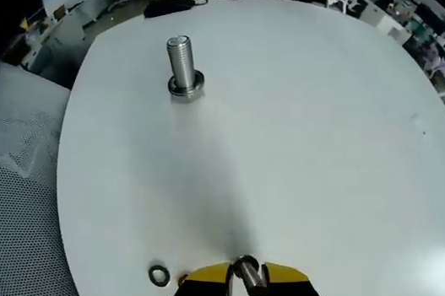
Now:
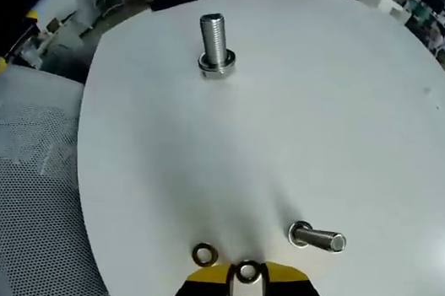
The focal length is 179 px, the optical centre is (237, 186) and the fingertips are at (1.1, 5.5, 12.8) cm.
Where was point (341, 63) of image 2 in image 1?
[322, 86]
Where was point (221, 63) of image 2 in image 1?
[189, 87]
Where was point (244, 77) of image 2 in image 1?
[212, 100]
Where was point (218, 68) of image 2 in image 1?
[185, 92]
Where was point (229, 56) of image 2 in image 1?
[197, 79]
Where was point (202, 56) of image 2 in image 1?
[171, 78]
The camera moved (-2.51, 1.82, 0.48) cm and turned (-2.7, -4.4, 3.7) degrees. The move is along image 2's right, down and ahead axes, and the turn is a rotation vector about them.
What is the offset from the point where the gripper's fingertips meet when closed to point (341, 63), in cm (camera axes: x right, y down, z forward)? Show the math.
Match in image 1: (322, 86)
Lens distortion: too large to triangulate
Depth ≈ 15.9 cm
Right of the camera ≈ 13.2 cm
Down from the camera ≈ -15.7 cm
From the fingertips = (right, down, depth) - fingertips = (13.2, -15.7, 15.9) - (1.1, 5.5, 12.8) = (12.1, -21.2, 3.1) cm
Between the fingers? no
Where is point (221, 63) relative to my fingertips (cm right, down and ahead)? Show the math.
Match in image 1: (189, 87)
Lens distortion: too large to triangulate
Depth ≈ 13.7 cm
Right of the camera ≈ -1.5 cm
Down from the camera ≈ -11.4 cm
From the fingertips = (right, down, depth) - fingertips = (-1.5, -11.4, 13.7) - (1.1, 5.5, 12.8) = (-2.6, -16.9, 0.9) cm
Between the fingers? no
